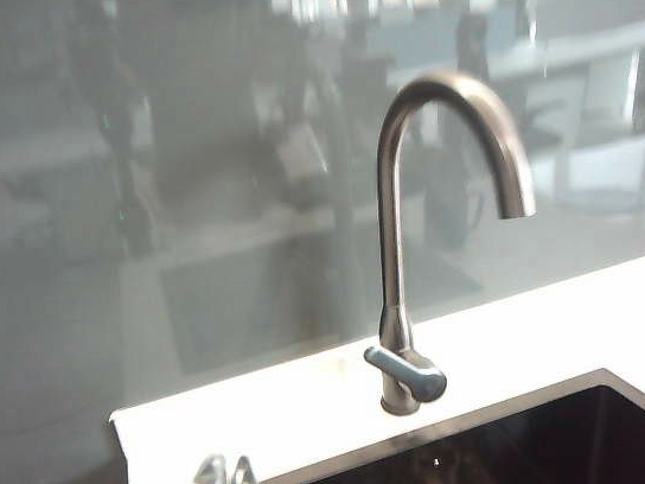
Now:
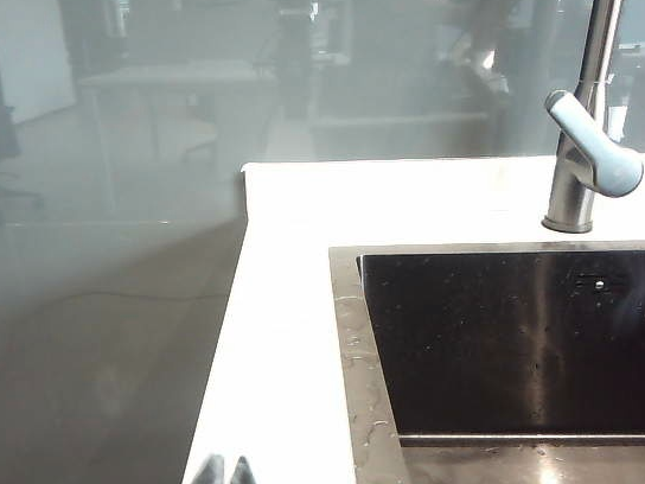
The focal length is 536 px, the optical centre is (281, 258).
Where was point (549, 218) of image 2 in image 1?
[385, 402]
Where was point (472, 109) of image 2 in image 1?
[306, 315]
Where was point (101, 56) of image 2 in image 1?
out of view
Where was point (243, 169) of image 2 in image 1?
[111, 418]
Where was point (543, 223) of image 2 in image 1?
[382, 404]
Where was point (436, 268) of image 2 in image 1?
out of view
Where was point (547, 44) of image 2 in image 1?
[353, 256]
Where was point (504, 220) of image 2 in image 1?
[352, 404]
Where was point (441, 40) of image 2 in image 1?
[269, 272]
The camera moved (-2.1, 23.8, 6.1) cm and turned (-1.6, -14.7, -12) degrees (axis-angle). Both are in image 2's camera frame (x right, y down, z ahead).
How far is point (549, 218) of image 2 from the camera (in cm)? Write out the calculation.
Same point in image 1: (385, 402)
Lens distortion: small
Without the rotation = (385, 402) rotated by (1.6, 14.7, 12) degrees = (502, 432)
Disparity in y = 432 − 218 = 214 px
Pixels from centre = 432 − 258 = 174 px
Depth = (focal length × move down − pixels from centre × move ahead) ÷ disparity = (536 × 23.8 − 174 × 6.1) ÷ 214 = (12756.8 − 1061.4) ÷ 214 = 11695.4 ÷ 214 = 54.7 cm
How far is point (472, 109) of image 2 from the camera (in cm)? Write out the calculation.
Same point in image 1: (306, 315)
Lens distortion: small
Without the rotation = (306, 315) rotated by (1.6, 14.7, 12) degrees = (436, 321)
Disparity in y = 321 − 109 = 212 px
Pixels from centre = 321 − 258 = 63 px
Depth = (focal length × move down − pixels from centre × move ahead) ÷ disparity = (536 × 23.8 − 63 × 6.1) ÷ 212 = (12756.8 − 384.3) ÷ 212 = 12372.5 ÷ 212 = 58.4 cm
